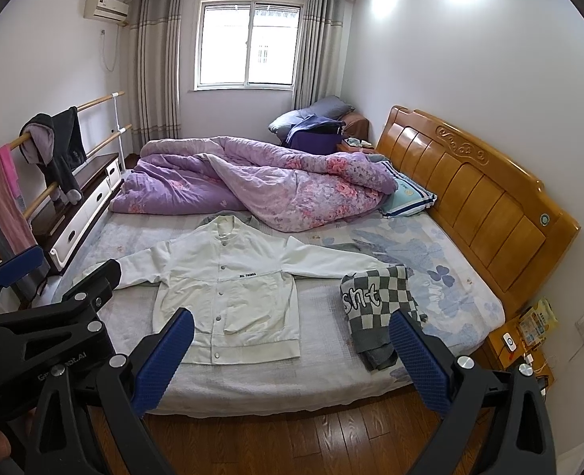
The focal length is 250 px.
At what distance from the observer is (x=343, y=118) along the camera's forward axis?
2455mm

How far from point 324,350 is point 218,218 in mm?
671

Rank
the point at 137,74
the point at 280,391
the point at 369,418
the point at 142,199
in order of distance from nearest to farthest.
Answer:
1. the point at 280,391
2. the point at 369,418
3. the point at 142,199
4. the point at 137,74

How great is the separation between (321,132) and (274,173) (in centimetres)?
134.2

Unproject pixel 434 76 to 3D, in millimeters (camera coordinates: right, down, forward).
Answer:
(977, -1103, 1194)

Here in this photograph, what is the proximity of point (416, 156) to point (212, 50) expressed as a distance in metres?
2.678

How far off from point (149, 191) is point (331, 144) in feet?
5.660

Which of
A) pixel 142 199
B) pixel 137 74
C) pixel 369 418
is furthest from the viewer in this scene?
pixel 137 74

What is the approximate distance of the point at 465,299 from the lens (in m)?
0.784

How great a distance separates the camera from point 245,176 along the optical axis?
109.7 centimetres

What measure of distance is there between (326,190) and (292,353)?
28.53 inches

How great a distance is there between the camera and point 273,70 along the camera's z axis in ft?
8.554

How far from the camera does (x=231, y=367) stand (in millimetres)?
552

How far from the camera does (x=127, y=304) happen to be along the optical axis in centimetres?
63.3

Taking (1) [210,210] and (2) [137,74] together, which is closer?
(1) [210,210]

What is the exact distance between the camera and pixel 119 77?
200.4 cm

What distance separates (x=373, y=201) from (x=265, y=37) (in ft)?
8.718

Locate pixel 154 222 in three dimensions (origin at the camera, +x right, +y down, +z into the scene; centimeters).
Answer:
(-61.1, -6.8, 97.0)

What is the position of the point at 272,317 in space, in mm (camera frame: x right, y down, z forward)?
(-56, 226, 671)

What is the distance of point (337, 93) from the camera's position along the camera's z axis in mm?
2877

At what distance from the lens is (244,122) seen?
2940 millimetres

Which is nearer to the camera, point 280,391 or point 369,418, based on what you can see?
point 280,391

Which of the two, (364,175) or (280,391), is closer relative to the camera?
(280,391)
